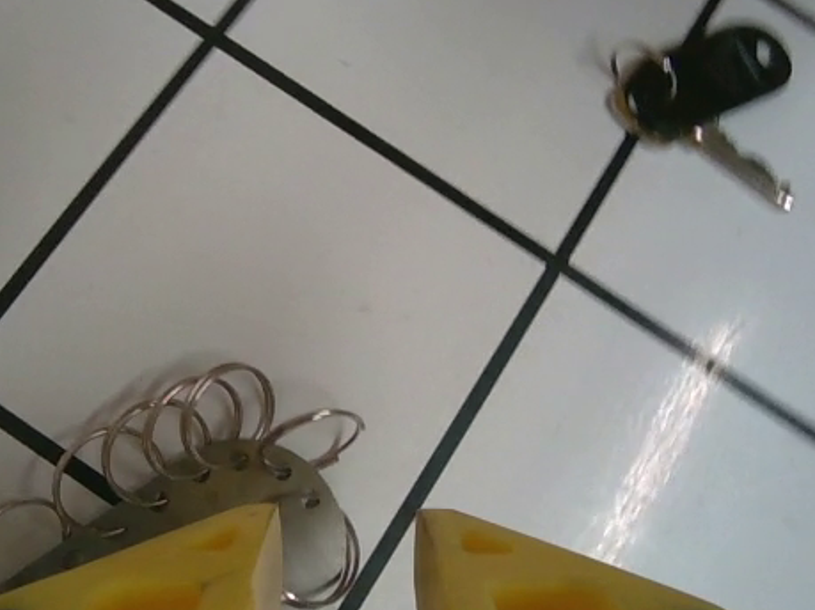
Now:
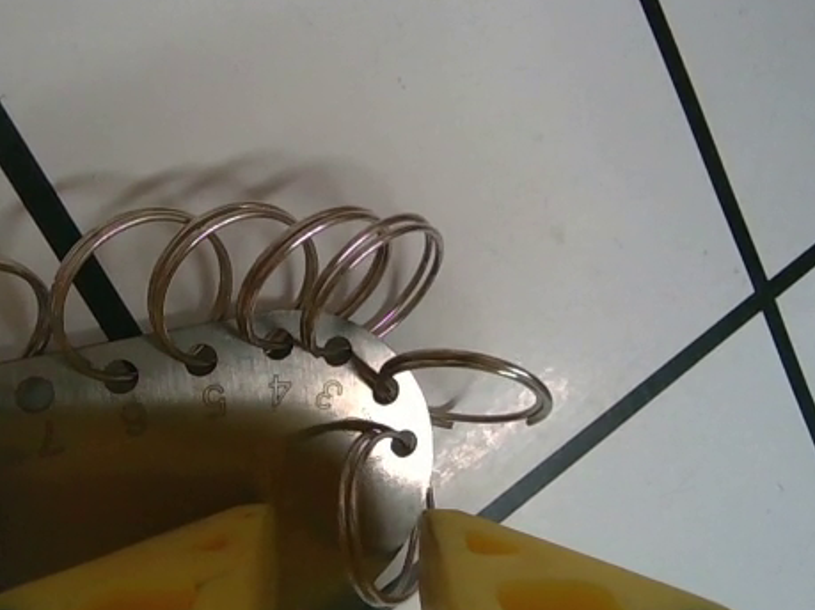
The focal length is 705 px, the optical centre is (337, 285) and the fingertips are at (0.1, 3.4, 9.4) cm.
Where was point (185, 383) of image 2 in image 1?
[150, 520]
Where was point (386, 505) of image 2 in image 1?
[308, 544]
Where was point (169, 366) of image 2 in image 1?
[138, 514]
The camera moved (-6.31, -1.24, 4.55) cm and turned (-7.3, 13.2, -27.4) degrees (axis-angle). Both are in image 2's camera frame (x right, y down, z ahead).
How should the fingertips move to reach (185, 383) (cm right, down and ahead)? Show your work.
Match in image 1: (150, 520)
Lens distortion: small
With the camera's turn undone = (150, 520) rotated by (7.3, -13.2, 27.4) degrees = (-102, 286)
Shift in x = -102 - 185 = -287 px
Pixels from centre = -102 - 337 = -439 px
Depth = (focal length · move right - pixels from centre · move ahead) / shift = (705 · (-6.31) - (-439) · 4.55) / (-287) = (-4448.55 - (-1997.45)) / (-287) = -2451.1 / (-287) = 8.5 cm
Right of the camera = (x - centre x) · depth / focal length = (185 - 337) · 8.5 / 705 = -1.8 cm
Down from the camera = (y - centre y) · depth / focal length = (383 - 285) · 8.5 / 705 = 1.2 cm
Offset = (right, down, depth) - fingertips = (-1.8, 1.2, 8.5) - (0.1, 3.4, 9.4) = (-1.9, -2.2, -0.9) cm
Between the fingers? no
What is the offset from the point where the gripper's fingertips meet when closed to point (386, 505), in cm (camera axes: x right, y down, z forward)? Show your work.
Match in image 1: (308, 544)
Lens distortion: small
With the camera's turn undone = (308, 544) rotated by (7.3, -13.2, 27.4) degrees = (51, 379)
Shift in x = 51 - 386 = -335 px
Pixels from centre = 51 - 337 = -286 px
Depth = (focal length · move right - pixels from centre · move ahead) / shift = (705 · (-6.31) - (-286) · 4.55) / (-335) = (-4448.55 - (-1301.3)) / (-335) = -3147.25 / (-335) = 9.4 cm
Right of the camera = (x - centre x) · depth / focal length = (386 - 337) · 9.4 / 705 = 0.7 cm
Down from the camera = (y - centre y) · depth / focal length = (505 - 285) · 9.4 / 705 = 2.9 cm
Offset = (right, down, depth) - fingertips = (0.7, 2.9, 9.4) - (0.1, 3.4, 9.4) = (0.6, -0.5, 0.0) cm
Between the fingers? yes
